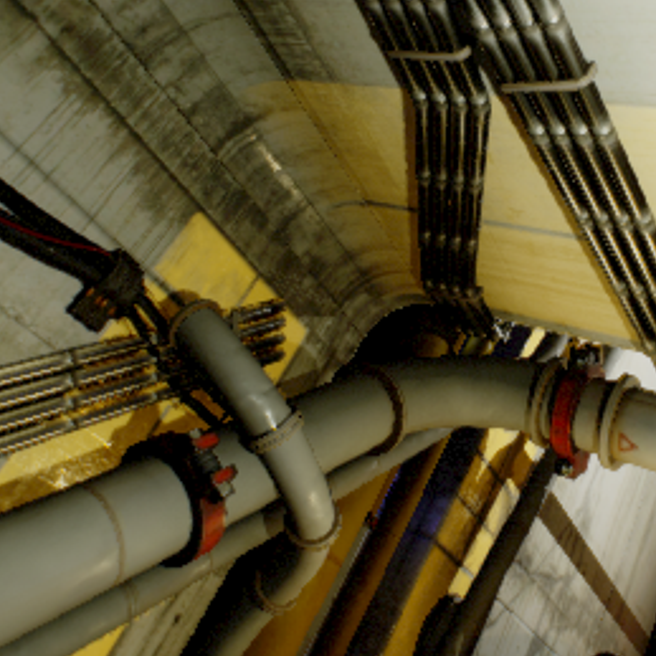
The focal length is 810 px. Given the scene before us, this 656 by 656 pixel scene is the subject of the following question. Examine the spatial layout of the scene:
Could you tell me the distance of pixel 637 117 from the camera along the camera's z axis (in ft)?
10.6

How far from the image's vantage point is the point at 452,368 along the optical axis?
567cm

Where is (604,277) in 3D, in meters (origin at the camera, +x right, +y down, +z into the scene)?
(1.61, -0.30, 4.47)

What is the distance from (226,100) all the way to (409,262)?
1731 mm

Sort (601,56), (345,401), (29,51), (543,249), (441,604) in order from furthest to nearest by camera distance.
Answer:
1. (441,604)
2. (345,401)
3. (543,249)
4. (29,51)
5. (601,56)

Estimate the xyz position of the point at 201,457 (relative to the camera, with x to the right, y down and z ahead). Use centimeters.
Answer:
(-55, 59, 417)

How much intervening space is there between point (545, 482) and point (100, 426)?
512 centimetres

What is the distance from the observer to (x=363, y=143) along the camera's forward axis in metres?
4.60

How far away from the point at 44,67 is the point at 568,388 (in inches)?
140

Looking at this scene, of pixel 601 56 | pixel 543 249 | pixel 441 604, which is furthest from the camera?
pixel 441 604

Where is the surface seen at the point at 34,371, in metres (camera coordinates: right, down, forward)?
(-1.31, 0.17, 4.20)

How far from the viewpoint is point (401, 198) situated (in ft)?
16.2

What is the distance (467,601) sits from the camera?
7.80 meters

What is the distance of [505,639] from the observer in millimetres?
9479

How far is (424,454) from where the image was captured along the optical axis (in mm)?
7454

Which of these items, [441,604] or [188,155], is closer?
[188,155]

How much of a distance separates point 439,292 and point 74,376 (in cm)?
233

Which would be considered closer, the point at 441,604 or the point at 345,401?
the point at 345,401

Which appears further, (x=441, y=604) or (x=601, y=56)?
(x=441, y=604)

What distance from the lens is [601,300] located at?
4710mm

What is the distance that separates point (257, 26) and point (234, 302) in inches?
66.9

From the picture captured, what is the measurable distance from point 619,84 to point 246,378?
2.40m

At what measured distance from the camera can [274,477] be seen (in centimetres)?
457
